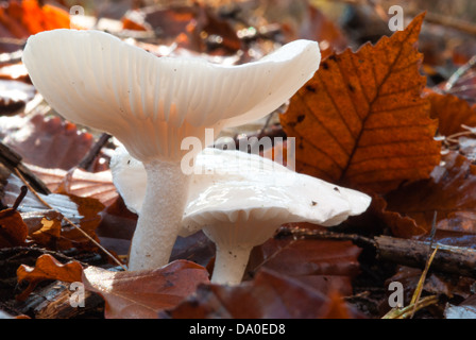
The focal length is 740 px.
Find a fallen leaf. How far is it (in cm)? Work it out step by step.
Pixel: (260, 301)
Endpoints: (160, 313), (358, 313)
Apparent span = 358 - 160 = 198 px
True span: about 3.7 cm
Distance = focal length * true span / apparent span = 740 * 3.7 / 198 = 13.8 cm
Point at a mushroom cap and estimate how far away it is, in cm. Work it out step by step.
Pixel: (158, 88)
Endpoints: (33, 82), (296, 90)
Apparent span = sqrt((296 - 33)^2 + (90 - 82)^2) = 263 px
True span: about 6.1 cm
Distance = focal length * true span / apparent span = 740 * 6.1 / 263 = 17.2 cm
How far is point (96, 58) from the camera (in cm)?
16.2
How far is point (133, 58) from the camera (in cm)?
16.0
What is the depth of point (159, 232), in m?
0.194
